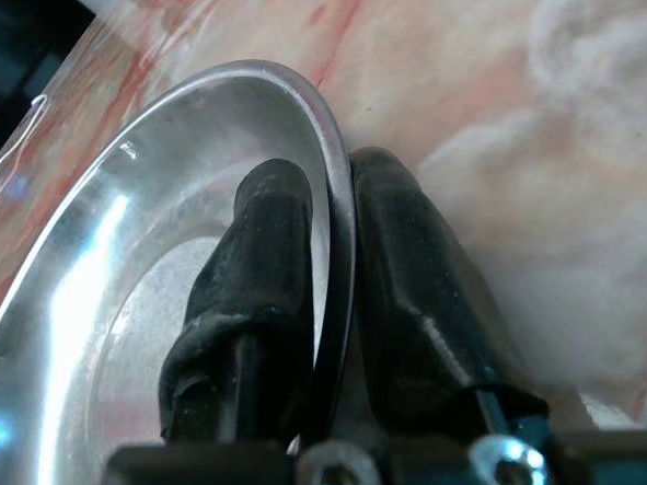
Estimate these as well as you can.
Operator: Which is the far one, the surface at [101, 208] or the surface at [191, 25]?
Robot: surface at [191, 25]
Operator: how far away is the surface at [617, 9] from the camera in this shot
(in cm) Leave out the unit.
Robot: 10.7
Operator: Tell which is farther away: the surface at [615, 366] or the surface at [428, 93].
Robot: surface at [428, 93]
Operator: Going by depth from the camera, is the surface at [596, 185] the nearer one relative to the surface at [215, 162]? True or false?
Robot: True
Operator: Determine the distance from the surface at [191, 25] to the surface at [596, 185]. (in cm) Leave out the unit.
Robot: 33.5
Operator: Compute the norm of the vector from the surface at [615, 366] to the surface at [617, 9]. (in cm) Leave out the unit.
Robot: 8.5
